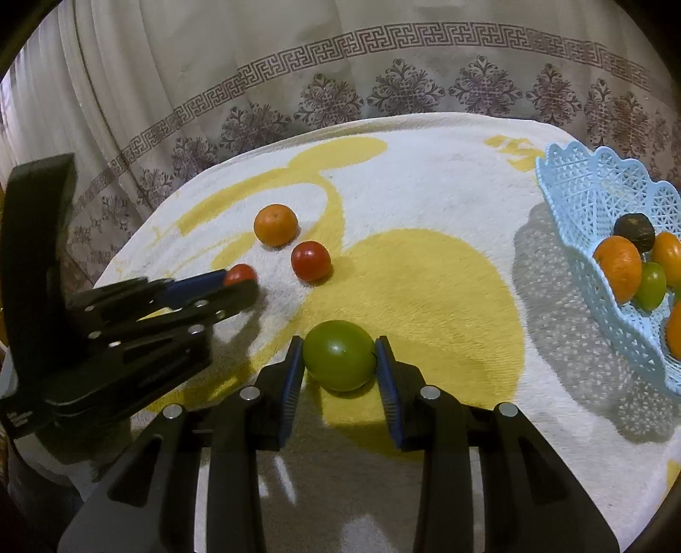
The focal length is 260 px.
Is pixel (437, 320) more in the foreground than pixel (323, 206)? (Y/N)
Y
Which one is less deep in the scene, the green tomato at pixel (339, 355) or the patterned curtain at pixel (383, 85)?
the green tomato
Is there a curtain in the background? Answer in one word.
Yes
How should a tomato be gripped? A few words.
Gently, without squeezing hard.
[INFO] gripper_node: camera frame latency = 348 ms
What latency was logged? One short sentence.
The logged camera frame latency was 348 ms.
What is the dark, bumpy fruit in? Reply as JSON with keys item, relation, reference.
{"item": "dark bumpy fruit", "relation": "in", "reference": "light blue basket"}
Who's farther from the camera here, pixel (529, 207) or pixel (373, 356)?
pixel (529, 207)
